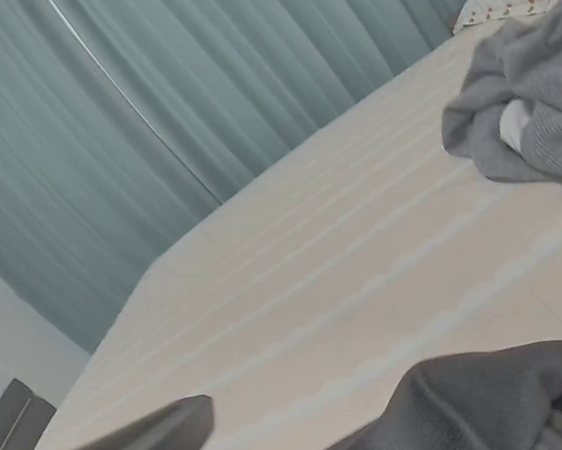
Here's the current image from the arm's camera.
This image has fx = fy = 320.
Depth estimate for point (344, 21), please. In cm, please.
120.9 cm
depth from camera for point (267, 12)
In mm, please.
1216 mm
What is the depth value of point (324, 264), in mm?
349 mm
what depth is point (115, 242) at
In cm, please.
172.4 cm
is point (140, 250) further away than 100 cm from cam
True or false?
True
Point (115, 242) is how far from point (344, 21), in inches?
62.3 in
